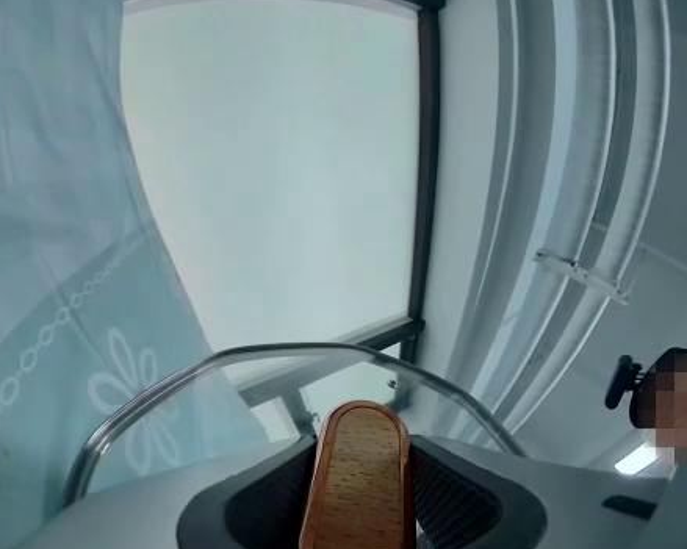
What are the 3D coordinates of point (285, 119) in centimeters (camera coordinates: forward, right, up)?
(77.7, -20.5, 54.7)

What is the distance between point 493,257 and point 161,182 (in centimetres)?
139.1

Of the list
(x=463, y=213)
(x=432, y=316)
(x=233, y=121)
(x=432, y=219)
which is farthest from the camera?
(x=432, y=316)

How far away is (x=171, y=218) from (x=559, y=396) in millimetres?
2803

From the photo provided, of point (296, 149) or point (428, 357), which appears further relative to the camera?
point (428, 357)

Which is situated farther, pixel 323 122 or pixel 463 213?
pixel 463 213

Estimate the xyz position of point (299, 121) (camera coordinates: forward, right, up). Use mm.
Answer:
(801, -160, 553)

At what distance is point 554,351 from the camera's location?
845mm

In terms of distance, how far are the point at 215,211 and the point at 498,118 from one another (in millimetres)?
1075

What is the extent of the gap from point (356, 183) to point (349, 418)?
1006 millimetres

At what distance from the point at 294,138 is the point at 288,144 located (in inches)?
1.28

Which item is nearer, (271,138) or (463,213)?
(271,138)

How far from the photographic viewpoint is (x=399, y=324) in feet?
4.541

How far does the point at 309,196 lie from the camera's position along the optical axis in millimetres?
919

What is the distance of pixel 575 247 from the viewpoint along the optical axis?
2.346 ft

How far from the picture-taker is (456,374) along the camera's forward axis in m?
1.433

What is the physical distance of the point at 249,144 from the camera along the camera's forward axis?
756 millimetres

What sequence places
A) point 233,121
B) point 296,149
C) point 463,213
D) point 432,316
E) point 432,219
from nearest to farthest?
point 233,121
point 296,149
point 463,213
point 432,219
point 432,316

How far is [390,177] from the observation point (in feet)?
3.438

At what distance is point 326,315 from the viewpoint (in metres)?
1.161

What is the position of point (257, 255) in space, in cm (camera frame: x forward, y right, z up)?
(90.6, -33.2, 7.8)

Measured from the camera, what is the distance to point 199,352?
1.546 ft

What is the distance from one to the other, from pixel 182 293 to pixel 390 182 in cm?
92.5
